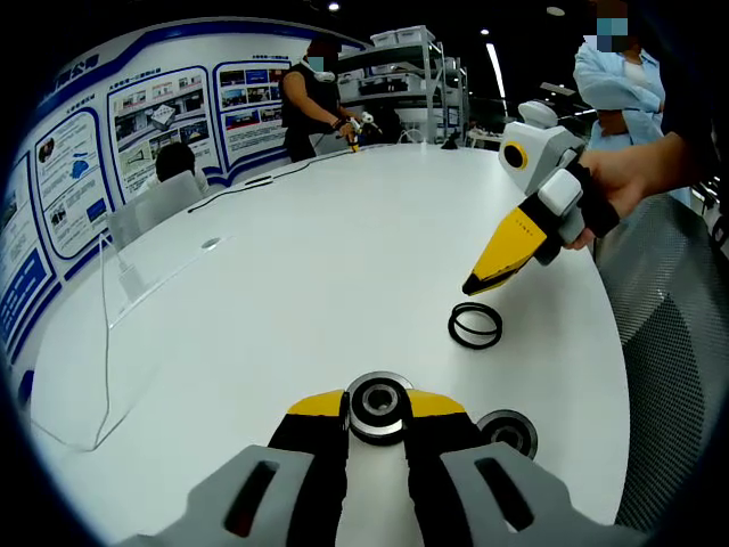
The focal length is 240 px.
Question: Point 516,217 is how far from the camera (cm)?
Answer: Looks like 11.9cm.

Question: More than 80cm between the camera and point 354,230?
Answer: no

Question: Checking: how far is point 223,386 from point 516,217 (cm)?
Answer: roughly 23.3cm

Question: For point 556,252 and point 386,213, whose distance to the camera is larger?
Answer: Point 386,213, by depth.

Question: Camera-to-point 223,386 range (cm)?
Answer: The camera is 14.7cm from point 223,386.

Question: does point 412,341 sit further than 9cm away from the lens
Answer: yes

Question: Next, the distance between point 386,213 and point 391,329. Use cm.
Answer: They're about 24.6cm apart.

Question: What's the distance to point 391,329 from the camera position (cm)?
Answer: The depth is 18.7cm.

